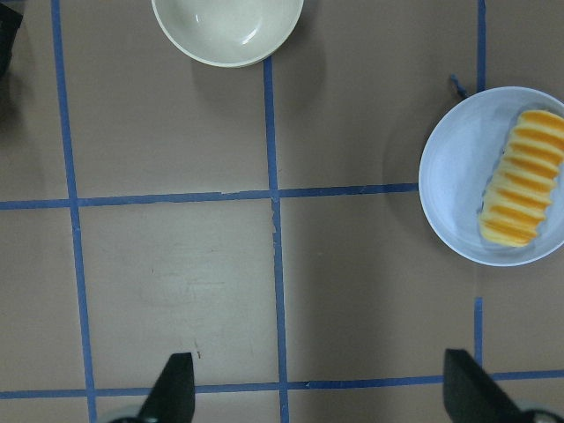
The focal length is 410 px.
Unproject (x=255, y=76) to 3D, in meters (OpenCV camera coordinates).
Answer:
(-0.033, -0.157, 0.468)

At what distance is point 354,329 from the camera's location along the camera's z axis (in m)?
0.498

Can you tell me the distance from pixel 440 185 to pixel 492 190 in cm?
5.5

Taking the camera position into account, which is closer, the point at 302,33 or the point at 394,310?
the point at 302,33

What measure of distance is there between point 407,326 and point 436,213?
142mm

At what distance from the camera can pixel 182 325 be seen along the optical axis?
1.640 feet

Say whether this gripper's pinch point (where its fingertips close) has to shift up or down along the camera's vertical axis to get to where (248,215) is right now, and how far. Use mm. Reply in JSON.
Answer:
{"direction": "up", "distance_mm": 55}

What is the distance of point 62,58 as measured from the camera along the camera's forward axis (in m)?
0.467

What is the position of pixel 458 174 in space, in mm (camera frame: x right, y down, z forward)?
(204, -45, 478)

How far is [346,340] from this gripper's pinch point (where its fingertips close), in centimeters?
35.9

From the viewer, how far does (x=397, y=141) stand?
475 millimetres

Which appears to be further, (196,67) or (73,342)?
(73,342)

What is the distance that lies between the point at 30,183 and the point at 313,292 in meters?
0.360

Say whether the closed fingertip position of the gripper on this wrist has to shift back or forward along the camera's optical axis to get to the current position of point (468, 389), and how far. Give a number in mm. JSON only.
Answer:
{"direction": "back", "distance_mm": 35}

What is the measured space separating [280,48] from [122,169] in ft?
0.757

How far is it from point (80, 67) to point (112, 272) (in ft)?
0.794

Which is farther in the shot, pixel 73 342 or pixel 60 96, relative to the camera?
pixel 73 342

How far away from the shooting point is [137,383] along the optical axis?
50.8 cm

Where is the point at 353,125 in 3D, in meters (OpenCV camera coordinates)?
(0.080, -0.101, 0.473)

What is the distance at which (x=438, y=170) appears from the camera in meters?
0.473

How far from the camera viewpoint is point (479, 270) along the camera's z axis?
492 millimetres

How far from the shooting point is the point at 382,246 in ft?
1.601

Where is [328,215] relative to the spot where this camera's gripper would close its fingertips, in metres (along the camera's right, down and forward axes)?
(0.040, -0.055, 0.324)

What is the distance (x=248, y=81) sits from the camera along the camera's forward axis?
1.537ft

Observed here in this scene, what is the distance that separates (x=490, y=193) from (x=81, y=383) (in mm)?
541
